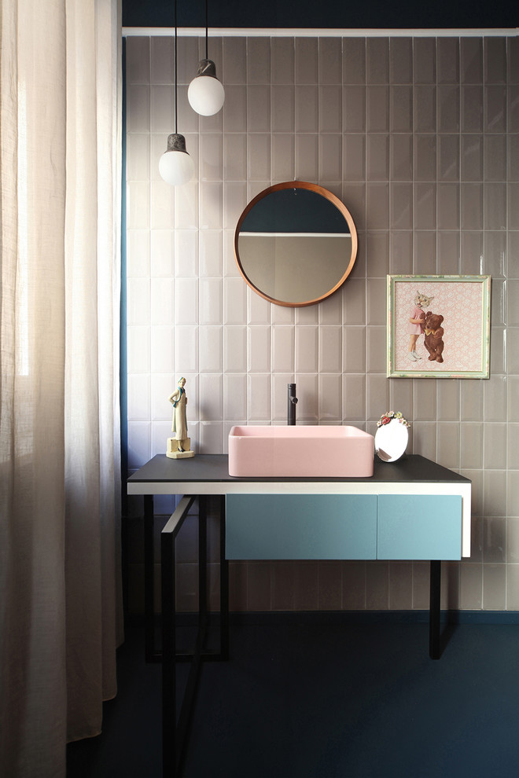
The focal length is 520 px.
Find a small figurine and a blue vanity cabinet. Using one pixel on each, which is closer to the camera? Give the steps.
Small figurine: at (179, 424), depth ≈ 215.1 cm
Blue vanity cabinet: at (341, 527), depth ≈ 177.9 cm
Depths: 177.9 < 215.1
Closer: blue vanity cabinet
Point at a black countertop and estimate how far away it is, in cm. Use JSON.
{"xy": [220, 471], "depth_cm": 192.1}
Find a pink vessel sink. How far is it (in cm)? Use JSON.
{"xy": [299, 453], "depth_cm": 182.5}
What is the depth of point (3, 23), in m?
1.225
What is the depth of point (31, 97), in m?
1.373
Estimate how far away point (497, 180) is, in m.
2.303
